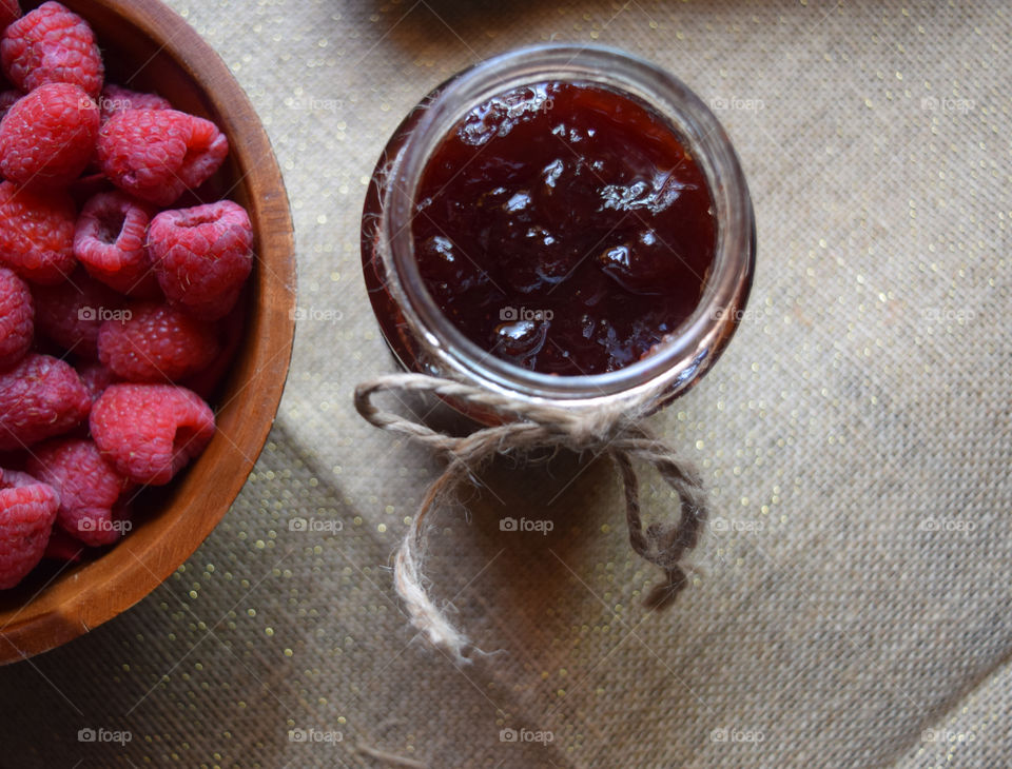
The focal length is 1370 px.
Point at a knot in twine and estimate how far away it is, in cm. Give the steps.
Position in the image: (523, 440)
Edge pixels: (358, 412), (703, 494)
Size in the image = sqrt((703 - 358)^2 + (494 - 412)^2) = 355 px
Actual size ≈ 6.5 cm
Depth = focal length * actual size / size in the image = 1370 * 6.5 / 355 = 25.1 cm
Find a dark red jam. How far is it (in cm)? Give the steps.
Position in the image: (564, 228)
Edge pixels: (423, 173), (703, 284)
Size in the image = sqrt((703 - 423)^2 + (284 - 173)^2) = 301 px
Actual size ≈ 5.5 cm
Depth = focal length * actual size / size in the image = 1370 * 5.5 / 301 = 25.0 cm
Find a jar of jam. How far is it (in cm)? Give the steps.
Position in the image: (561, 231)
Edge pixels: (362, 221), (754, 240)
Size in the image = sqrt((754 - 362)^2 + (240 - 221)^2) = 392 px
Actual size ≈ 7.2 cm
Depth = focal length * actual size / size in the image = 1370 * 7.2 / 392 = 25.2 cm
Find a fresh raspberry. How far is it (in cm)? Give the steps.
Position in the image: (159, 152)
Edge pixels: (98, 153), (228, 151)
Size in the image = sqrt((228 - 98)^2 + (153 - 151)^2) = 130 px
Actual size ≈ 2.3 cm
Depth = focal length * actual size / size in the image = 1370 * 2.3 / 130 = 24.2 cm
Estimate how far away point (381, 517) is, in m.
0.294
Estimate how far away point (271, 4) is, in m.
0.301
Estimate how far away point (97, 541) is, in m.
0.248
